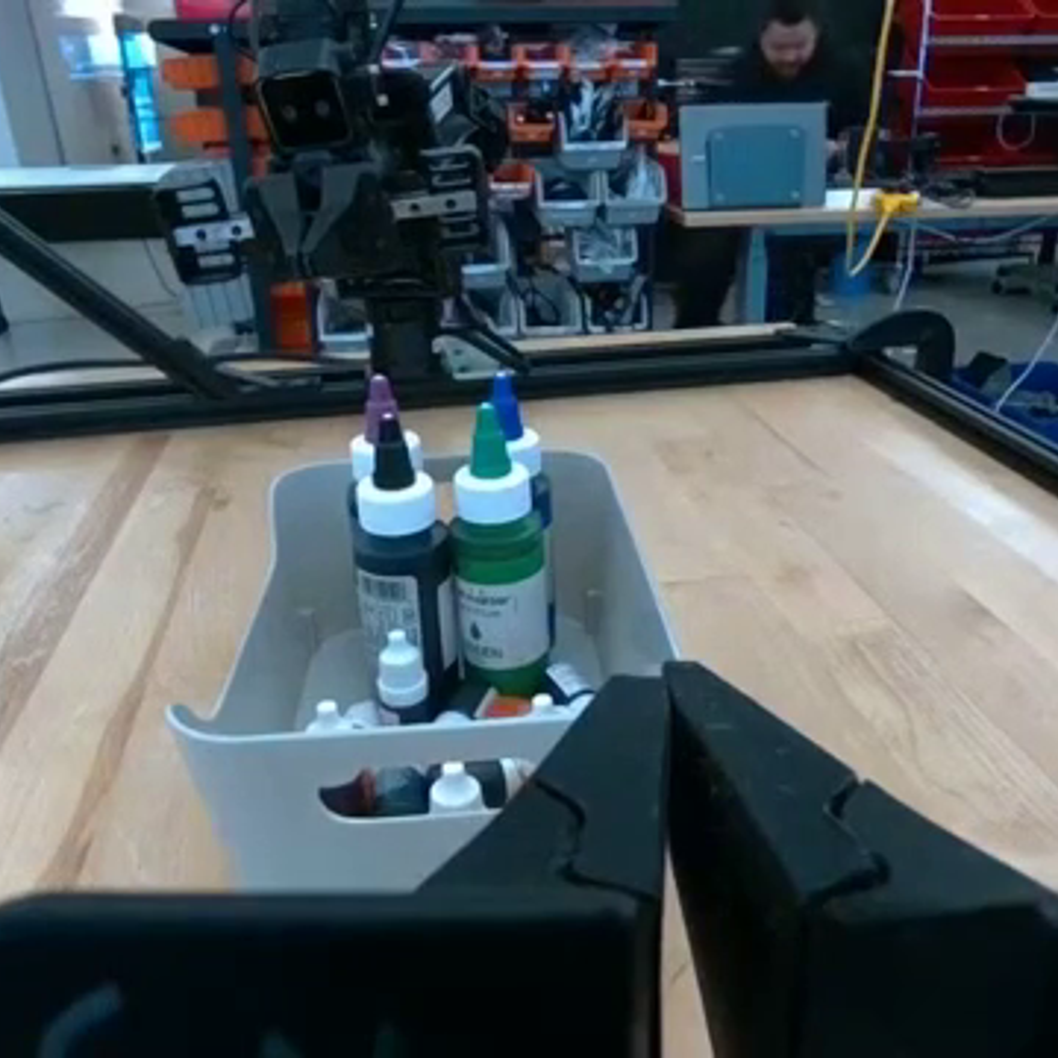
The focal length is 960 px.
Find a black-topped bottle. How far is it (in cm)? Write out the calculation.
Position in the image: (404, 545)
Endpoints: (357, 560), (451, 554)
Size in the image = sqrt((451 - 357)^2 + (560 - 554)^2) = 94 px
Actual size: about 3.3 cm
Depth = focal length * actual size / size in the image = 960 * 3.3 / 94 = 33.7 cm
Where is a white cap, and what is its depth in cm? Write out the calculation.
Position in the image: (404, 674)
Endpoints: (402, 630), (402, 706)
Size in the image = 706 - 630 = 76 px
Actual size: about 2.7 cm
Depth = focal length * actual size / size in the image = 960 * 2.7 / 76 = 34.1 cm
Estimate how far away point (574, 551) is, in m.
0.40
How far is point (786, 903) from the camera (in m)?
0.06
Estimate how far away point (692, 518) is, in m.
0.54
